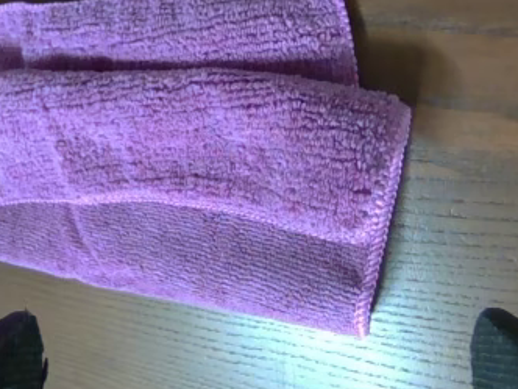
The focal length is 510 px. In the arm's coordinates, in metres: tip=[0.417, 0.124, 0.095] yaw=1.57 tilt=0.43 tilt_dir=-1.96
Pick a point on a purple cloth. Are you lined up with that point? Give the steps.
Purple cloth: at (134, 142)
Where the gripper would land: (344, 212)
Error right in the image ≈ -0.084 m
Error up in the image ≈ 0.014 m
Image right, in the arm's axes = (cos(yaw), sin(yaw)) = (cos(1.57), sin(1.57)) = (0.001, 1.000)
Image up, in the arm's axes = (-sin(yaw), cos(yaw)) = (-1.000, 0.001)
Move = error right × image right + error up × image up = -0.084 × (0.001, 1.000) + 0.014 × (-1.000, 0.001) = (-0.014, -0.084) m
Goal = tip + move = (0.417, 0.124) + (-0.014, -0.084) = (0.403, 0.040) m
Length of the move = √((-0.014)² + (-0.084)²) = 0.085 m
Lined up (within 0.02 m)? 0.085 ≥ 0.02, so no
